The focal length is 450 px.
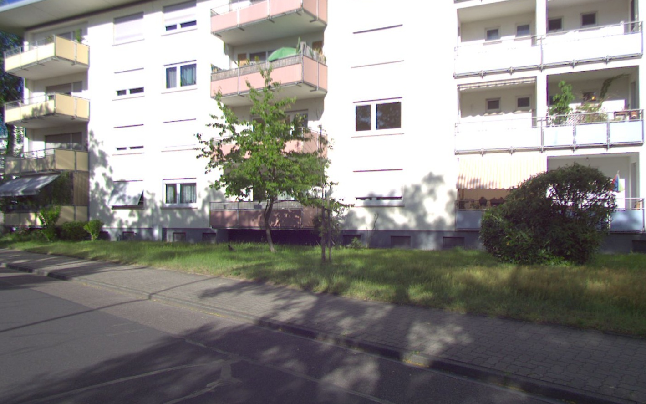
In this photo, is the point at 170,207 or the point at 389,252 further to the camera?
the point at 170,207

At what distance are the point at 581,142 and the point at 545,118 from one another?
139 centimetres

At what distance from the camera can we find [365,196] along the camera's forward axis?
18.2 m

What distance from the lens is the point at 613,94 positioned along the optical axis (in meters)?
16.1

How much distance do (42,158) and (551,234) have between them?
87.1 feet

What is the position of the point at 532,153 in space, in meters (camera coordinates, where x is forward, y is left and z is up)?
(15.73, -7.28, 1.63)

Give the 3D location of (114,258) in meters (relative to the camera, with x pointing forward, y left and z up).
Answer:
(14.61, 6.70, -1.76)

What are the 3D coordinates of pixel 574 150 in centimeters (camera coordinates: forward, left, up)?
(1513, -841, 164)

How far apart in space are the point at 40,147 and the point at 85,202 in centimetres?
531

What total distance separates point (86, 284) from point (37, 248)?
1215 cm

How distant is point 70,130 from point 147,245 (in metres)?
11.4

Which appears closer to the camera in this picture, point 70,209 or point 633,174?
point 633,174

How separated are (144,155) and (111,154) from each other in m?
2.24

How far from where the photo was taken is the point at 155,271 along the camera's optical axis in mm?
11979

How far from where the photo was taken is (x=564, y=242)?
34.6ft

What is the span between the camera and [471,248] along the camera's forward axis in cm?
1643

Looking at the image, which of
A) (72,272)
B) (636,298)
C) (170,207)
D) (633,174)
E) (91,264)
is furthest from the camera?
(170,207)

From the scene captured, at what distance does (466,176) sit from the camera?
51.9 feet

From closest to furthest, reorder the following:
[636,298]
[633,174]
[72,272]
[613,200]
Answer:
[636,298], [613,200], [72,272], [633,174]

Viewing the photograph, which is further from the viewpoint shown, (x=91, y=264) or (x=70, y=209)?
(x=70, y=209)

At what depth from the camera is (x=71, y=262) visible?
49.1 feet

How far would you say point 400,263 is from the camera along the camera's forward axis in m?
11.0

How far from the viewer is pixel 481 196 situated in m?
17.8
